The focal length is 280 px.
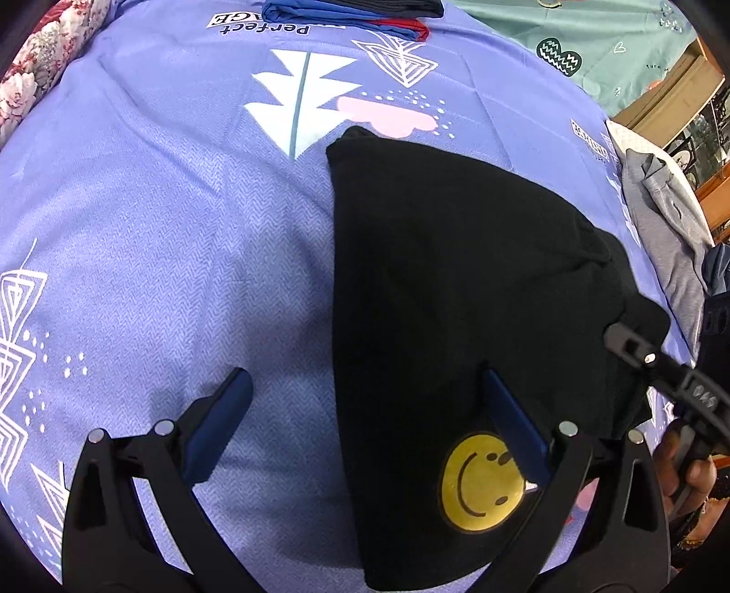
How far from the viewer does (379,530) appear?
0.304 ft

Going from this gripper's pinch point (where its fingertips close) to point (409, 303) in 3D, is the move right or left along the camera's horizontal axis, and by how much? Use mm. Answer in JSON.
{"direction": "right", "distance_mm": 21}

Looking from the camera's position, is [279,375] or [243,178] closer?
[279,375]

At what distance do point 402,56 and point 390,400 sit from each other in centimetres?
33.9

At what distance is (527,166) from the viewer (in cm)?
23.8

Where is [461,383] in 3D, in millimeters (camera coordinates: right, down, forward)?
(45, 44, 121)

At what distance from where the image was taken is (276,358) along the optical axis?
12.0cm

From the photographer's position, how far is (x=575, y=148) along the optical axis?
1.063ft

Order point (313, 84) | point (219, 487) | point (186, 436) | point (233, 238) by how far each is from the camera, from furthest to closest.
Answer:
1. point (313, 84)
2. point (233, 238)
3. point (219, 487)
4. point (186, 436)

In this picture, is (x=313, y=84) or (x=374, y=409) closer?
(x=374, y=409)

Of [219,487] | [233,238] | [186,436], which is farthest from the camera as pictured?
[233,238]

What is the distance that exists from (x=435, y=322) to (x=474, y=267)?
3.7 cm

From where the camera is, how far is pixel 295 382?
0.12m

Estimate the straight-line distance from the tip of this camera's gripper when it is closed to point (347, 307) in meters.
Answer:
0.03

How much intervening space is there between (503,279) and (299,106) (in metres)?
0.19

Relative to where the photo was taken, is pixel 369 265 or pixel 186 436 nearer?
pixel 186 436

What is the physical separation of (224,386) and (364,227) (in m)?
0.10

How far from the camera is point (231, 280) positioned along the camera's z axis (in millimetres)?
125

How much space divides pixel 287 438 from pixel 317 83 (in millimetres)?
259

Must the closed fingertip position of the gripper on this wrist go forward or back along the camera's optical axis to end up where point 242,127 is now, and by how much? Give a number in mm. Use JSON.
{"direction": "forward", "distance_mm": 28}

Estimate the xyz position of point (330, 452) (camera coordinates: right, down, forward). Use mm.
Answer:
(-16, 74, 112)

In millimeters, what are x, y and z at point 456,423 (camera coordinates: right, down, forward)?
(42, 62, 114)

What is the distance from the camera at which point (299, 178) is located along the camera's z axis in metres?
0.15

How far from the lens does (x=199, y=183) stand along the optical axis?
0.445 ft

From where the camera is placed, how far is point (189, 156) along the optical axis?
140mm

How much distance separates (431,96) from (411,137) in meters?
0.09

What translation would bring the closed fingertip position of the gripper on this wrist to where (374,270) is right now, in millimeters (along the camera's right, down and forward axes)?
(5, -44, 3)
